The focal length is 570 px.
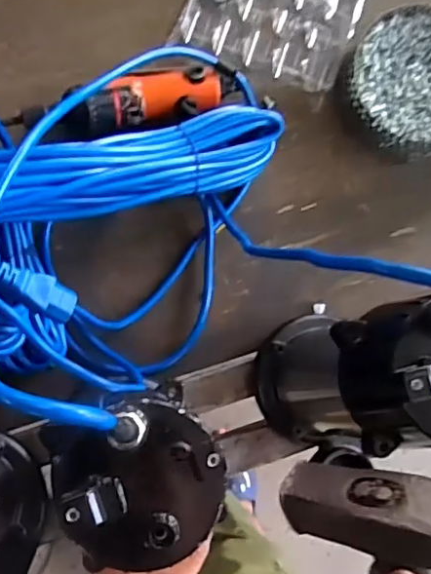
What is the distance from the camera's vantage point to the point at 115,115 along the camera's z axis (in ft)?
1.730

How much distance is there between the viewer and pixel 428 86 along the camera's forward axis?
1.993 feet

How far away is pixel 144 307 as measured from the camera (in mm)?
530

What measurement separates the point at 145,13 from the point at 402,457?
125.6 centimetres

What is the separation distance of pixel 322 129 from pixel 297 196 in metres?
0.080

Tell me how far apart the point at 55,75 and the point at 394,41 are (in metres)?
0.332

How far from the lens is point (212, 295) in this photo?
1.750ft

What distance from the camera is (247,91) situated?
56.7cm

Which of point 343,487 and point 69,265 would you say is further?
point 69,265

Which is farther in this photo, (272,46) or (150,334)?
(272,46)

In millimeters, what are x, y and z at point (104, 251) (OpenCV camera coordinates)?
(-105, -32, 542)

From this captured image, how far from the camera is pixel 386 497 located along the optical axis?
272 millimetres

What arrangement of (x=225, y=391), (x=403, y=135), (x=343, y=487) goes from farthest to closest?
(x=403, y=135)
(x=225, y=391)
(x=343, y=487)

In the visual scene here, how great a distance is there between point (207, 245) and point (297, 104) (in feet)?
0.570

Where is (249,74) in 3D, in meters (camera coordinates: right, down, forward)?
(0.031, -0.202, 0.581)

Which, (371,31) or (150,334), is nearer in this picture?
(150,334)

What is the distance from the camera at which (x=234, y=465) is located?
0.514 meters

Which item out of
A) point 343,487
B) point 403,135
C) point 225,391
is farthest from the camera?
point 403,135

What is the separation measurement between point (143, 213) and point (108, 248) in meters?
0.049

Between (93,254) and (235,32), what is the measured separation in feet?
0.839

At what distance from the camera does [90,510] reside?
25.7 centimetres

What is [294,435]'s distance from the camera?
492 millimetres

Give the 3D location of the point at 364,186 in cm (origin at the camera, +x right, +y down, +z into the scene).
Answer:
(14.7, -9.8, 59.8)
